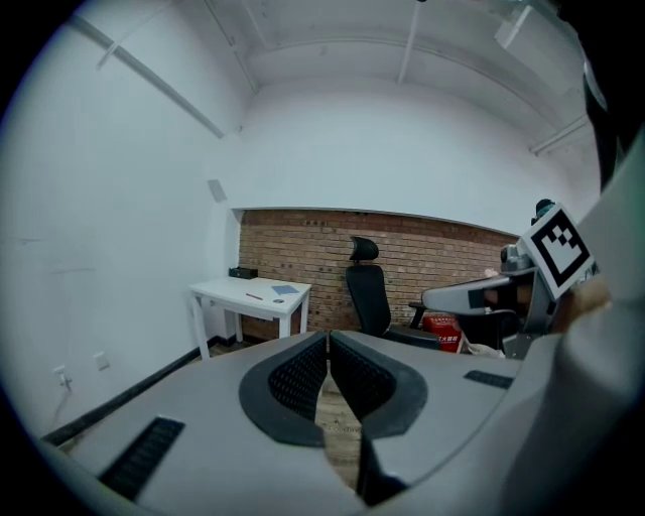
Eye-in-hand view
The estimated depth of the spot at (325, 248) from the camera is 136 centimeters.
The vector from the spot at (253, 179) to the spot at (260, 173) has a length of 9 centimeters.
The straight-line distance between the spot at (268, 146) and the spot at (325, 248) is 115 centimeters.
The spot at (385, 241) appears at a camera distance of 129 centimeters.
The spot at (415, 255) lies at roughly 126 centimeters from the camera.
